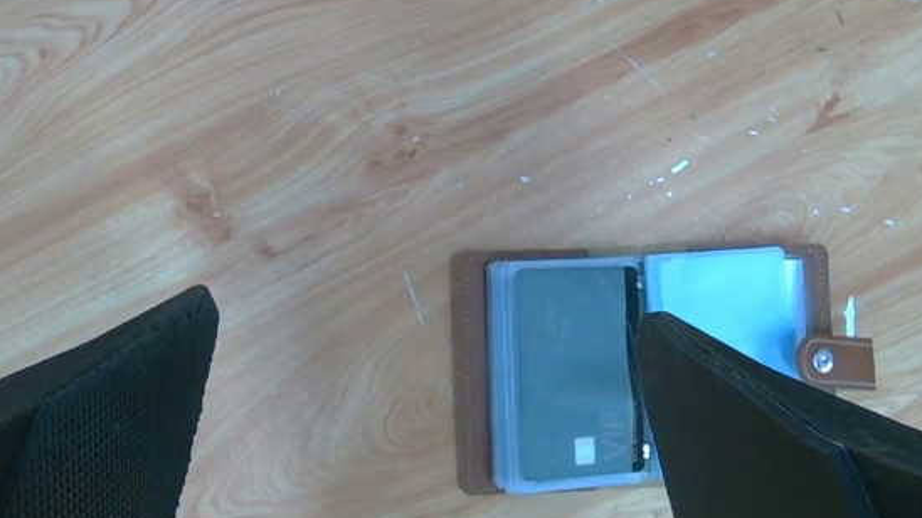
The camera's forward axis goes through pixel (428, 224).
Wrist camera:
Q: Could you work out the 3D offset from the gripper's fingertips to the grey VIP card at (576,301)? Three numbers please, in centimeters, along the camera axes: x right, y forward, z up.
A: 6.2, 15.2, -1.4
